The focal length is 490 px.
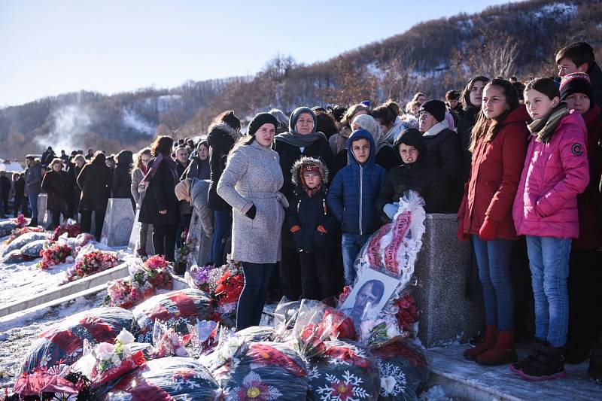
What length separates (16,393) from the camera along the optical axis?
8.67 feet

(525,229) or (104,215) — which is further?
(104,215)

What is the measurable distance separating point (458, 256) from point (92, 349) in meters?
2.67

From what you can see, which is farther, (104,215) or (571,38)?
(571,38)

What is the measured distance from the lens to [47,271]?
9.12m

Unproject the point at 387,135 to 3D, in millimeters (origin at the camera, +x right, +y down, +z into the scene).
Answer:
(877, -659, 4969)

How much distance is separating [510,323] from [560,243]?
69 cm

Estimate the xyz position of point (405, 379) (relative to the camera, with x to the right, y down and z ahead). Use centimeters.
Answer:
(67, 115, 314)

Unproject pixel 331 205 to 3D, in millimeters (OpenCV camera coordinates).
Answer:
(265, 46, 4242)

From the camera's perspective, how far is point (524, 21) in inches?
2891

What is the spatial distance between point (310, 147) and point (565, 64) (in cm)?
224

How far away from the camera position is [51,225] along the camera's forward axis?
13.5m

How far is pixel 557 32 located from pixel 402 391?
71.0m

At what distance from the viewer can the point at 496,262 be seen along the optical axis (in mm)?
3328

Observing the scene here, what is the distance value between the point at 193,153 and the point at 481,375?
5.19 metres

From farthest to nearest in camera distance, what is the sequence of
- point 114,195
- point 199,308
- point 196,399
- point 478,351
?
point 114,195, point 199,308, point 478,351, point 196,399

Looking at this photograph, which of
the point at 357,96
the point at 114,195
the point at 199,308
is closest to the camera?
the point at 199,308

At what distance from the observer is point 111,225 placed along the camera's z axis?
1019cm

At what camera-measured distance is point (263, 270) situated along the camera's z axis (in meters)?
3.96

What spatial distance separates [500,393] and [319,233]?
6.38 ft

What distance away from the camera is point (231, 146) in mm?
5617

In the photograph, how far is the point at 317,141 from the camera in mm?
4766

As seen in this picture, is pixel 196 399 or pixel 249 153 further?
pixel 249 153
